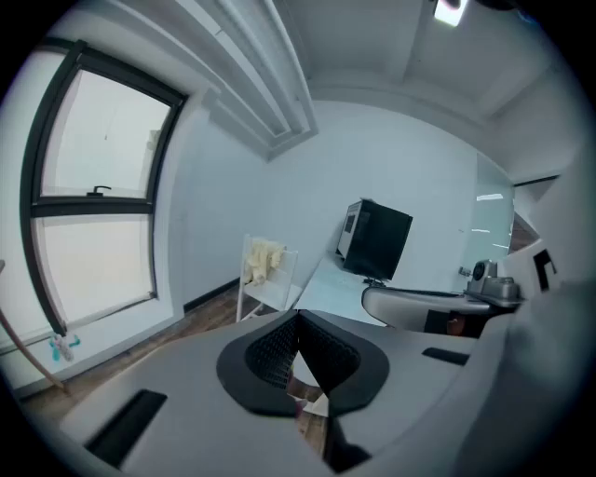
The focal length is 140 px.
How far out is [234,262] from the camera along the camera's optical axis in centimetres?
154.8

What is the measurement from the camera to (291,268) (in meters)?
0.77

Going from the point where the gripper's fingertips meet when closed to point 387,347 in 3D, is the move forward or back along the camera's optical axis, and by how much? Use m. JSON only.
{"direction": "back", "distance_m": 0.061}

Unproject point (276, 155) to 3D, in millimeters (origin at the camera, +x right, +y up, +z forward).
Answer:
(-252, 1027, 1534)

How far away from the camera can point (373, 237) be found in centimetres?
84.8

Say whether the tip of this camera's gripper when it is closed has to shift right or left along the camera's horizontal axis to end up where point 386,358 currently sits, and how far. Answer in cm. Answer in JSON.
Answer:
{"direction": "right", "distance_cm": 2.9}

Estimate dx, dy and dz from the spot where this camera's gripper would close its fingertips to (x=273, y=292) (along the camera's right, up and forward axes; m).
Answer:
(-0.159, -0.279, 0.750)

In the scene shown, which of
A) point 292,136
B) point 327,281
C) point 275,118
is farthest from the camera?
point 292,136

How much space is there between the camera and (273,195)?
1582 millimetres

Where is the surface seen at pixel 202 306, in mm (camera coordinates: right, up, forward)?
(-936, -655, 1167)

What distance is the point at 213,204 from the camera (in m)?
1.06

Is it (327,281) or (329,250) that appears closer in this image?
(327,281)

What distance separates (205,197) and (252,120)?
900mm

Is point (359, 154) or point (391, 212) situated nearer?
point (391, 212)

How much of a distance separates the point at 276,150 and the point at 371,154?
3.553 ft

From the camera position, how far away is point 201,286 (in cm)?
115.3

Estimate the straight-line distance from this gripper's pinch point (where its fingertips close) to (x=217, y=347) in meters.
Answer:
0.07

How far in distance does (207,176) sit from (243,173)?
1.392 ft

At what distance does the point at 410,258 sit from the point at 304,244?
3.670 ft

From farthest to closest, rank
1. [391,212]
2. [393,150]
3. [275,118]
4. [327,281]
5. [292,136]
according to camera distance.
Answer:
[292,136] → [275,118] → [393,150] → [391,212] → [327,281]

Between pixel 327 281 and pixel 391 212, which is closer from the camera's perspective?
pixel 327 281

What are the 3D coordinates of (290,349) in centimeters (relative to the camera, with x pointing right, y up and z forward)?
(-0.5, -7.9, 8.6)

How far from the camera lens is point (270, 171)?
157.0 cm

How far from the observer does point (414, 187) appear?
1122 millimetres

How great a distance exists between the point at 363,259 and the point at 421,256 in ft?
2.84

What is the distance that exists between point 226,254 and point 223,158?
3.054 feet

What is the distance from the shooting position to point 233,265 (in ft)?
5.05
